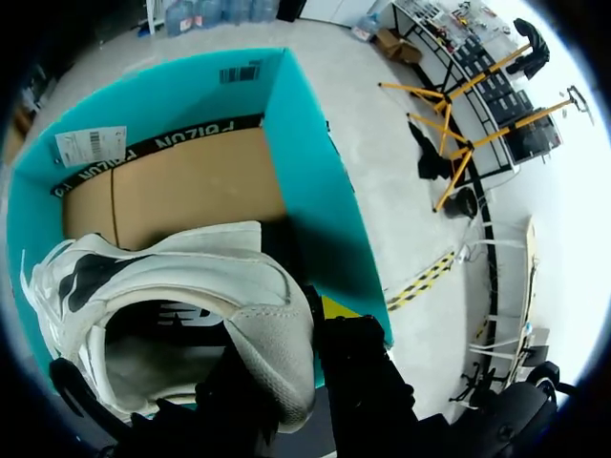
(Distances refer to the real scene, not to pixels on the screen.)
Operator: What is the Euclidean distance between the spot at pixel (396, 325) and the spot at pixel (445, 330)?
Robot: 0.75 m
Operator: what's the gap in depth from the spot at pixel (227, 94) to the spot at pixel (475, 258)
Robot: 1.48 m
Operator: Quick one: depth of the spot at pixel (216, 161)?
Robot: 0.25 m
Operator: distance between the spot at pixel (207, 215) and the spot at pixel (475, 258)?
Robot: 2.53 m
